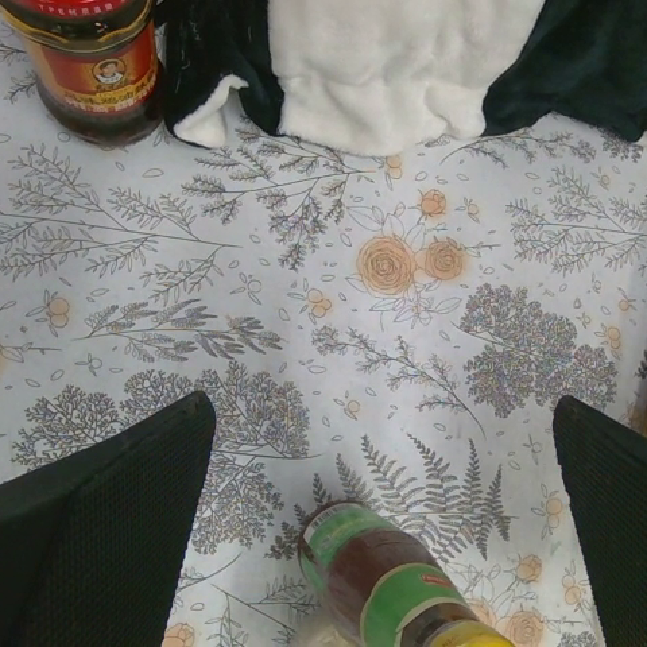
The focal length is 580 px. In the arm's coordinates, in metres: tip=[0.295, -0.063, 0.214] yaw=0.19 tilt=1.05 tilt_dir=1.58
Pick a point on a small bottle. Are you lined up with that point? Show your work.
Small bottle: at (392, 600)
Going straight down, the gripper lands at: (280, 411)
Offset right in the picture ≈ 0.023 m
Offset up in the picture ≈ -0.067 m
Picture right, in the arm's axes = (cos(yaw), sin(yaw)) = (cos(0.19), sin(0.19)) = (0.982, 0.189)
Picture up, in the arm's axes = (-sin(yaw), cos(yaw)) = (-0.189, 0.982)
Move = offset right * picture right + offset up * picture up = 0.023 * (0.982, 0.189) + (-0.067) * (-0.189, 0.982) = (0.035, -0.061) m
Goal = tip + move = (0.295, -0.063) + (0.035, -0.061) = (0.330, -0.124) m
Length of the move = sqrt(0.035^2 + (-0.061)^2) = 0.070 m
Lined up (within 0.02 m)? 0.070 >= 0.02, so no
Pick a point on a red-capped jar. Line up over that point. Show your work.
Red-capped jar: at (86, 37)
Going straight down, the gripper lands at: (280, 411)
Offset right in the picture ≈ -0.096 m
Offset up in the picture ≈ 0.146 m
Picture right, in the arm's axes = (cos(yaw), sin(yaw)) = (cos(0.19), sin(0.19)) = (0.982, 0.189)
Picture up, in the arm's axes = (-sin(yaw), cos(yaw)) = (-0.189, 0.982)
Move = offset right * picture right + offset up * picture up = -0.096 * (0.982, 0.189) + 0.146 * (-0.189, 0.982) = (-0.122, 0.125) m
Goal = tip + move = (0.295, -0.063) + (-0.122, 0.125) = (0.173, 0.062) m
Length of the move = sqrt((-0.122)^2 + 0.125^2) = 0.175 m
Lined up to begin with (within 0.02 m)? 0.175 >= 0.02, so no
